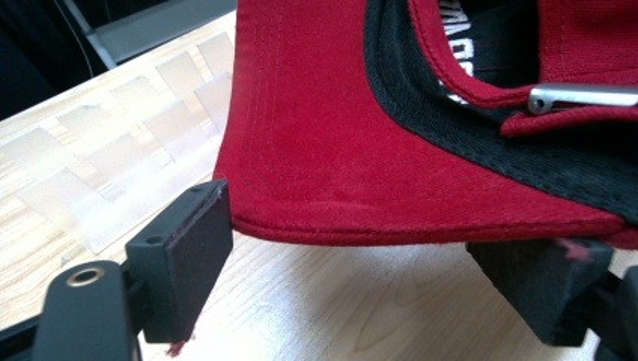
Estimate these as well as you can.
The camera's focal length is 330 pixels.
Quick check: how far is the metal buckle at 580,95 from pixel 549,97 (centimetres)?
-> 0.8 centimetres
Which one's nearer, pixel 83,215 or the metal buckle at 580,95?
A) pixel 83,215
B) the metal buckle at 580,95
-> B
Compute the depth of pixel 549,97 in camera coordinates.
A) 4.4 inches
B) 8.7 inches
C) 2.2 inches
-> A
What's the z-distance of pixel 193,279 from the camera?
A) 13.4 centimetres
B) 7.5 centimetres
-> B
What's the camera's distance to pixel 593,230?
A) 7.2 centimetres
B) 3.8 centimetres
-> A
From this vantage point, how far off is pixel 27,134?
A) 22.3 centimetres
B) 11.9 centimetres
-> A
